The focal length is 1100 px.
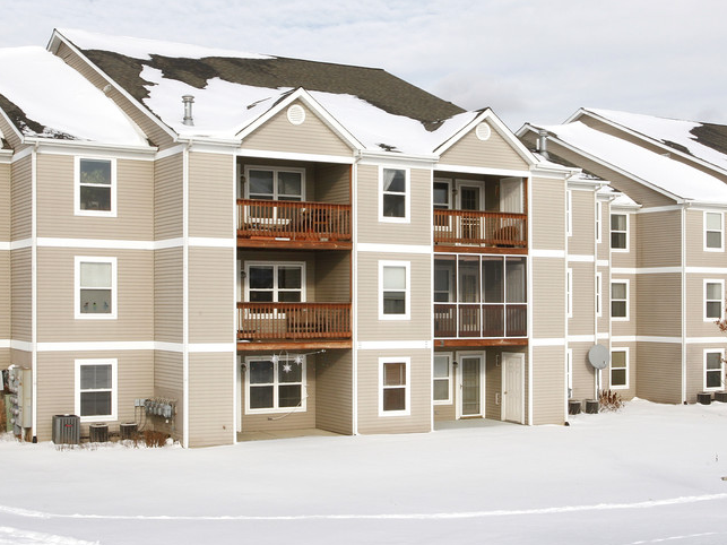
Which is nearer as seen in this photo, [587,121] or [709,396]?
[709,396]

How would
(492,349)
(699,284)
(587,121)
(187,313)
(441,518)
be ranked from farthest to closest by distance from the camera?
(587,121)
(699,284)
(492,349)
(187,313)
(441,518)

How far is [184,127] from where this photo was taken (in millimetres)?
27927

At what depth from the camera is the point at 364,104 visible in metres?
34.8

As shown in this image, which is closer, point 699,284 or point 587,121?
point 699,284

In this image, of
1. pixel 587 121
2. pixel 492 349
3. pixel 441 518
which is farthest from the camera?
pixel 587 121

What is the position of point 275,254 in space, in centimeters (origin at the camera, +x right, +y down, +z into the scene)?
(-246, -50, 3099)

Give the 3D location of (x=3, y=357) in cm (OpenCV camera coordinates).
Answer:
(-918, 217, 2882)

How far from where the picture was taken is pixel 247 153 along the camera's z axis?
28134 mm

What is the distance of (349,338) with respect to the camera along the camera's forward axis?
29.8 m

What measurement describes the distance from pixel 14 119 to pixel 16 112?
0.44 metres

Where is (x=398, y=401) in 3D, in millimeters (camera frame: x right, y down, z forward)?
(978, 3561, 30472)

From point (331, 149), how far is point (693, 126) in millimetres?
26943

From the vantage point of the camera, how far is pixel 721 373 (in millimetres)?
40644

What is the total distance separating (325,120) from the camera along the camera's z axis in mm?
29142

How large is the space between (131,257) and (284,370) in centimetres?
544

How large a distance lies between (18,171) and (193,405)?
24.6ft

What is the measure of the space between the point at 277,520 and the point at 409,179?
14.6 m

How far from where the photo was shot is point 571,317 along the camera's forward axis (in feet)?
121

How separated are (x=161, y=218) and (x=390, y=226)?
6199mm

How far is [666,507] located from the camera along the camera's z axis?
19.4 meters

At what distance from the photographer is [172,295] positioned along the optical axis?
92.2ft

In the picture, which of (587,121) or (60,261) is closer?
(60,261)
